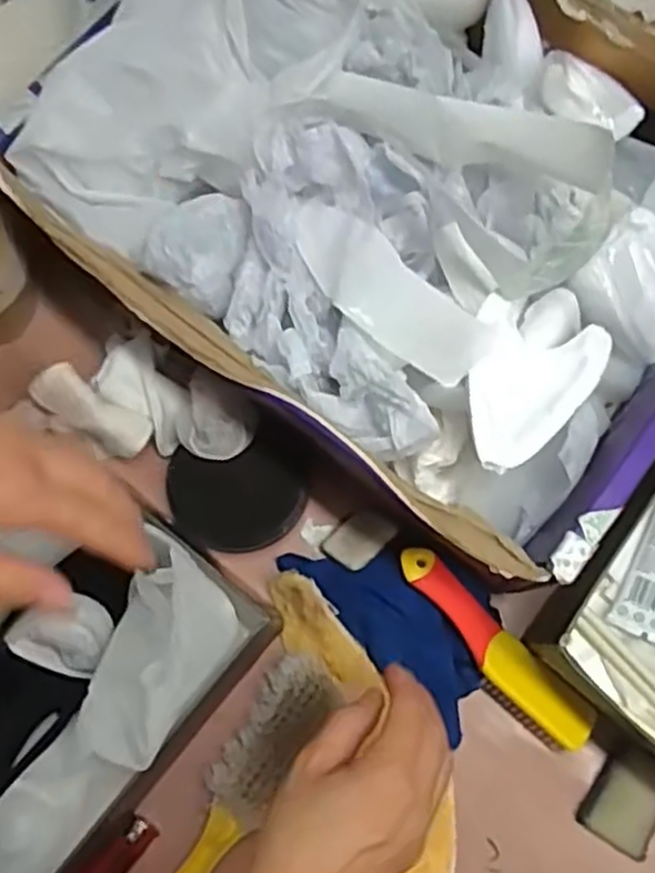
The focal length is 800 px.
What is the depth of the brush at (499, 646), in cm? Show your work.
Opposite edges: (398, 559), (584, 746)
Real size parallel to the image plane ≈ 16.5 cm
Size in the image = sqrt((584 - 398)^2 + (746 - 559)^2) = 264 px
Distance from the camera = focal length * real size / size in the image = 800 * 16.5 / 264 = 50.0 cm
